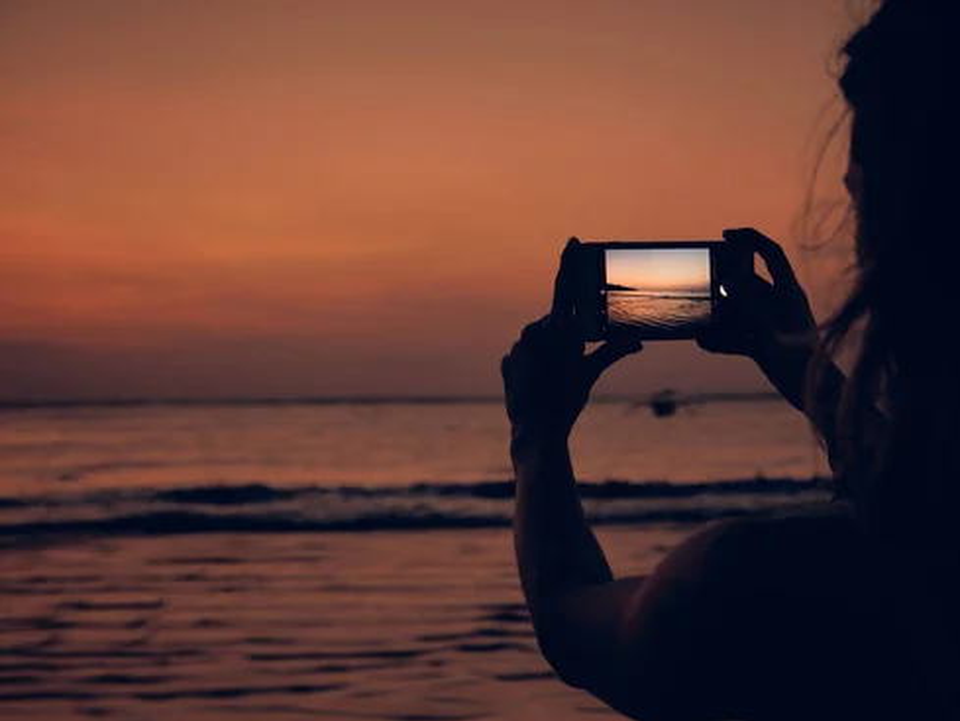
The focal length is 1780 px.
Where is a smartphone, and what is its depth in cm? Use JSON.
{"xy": [652, 287], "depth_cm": 143.8}
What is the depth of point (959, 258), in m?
0.932
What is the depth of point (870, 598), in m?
0.941
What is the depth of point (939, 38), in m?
0.935
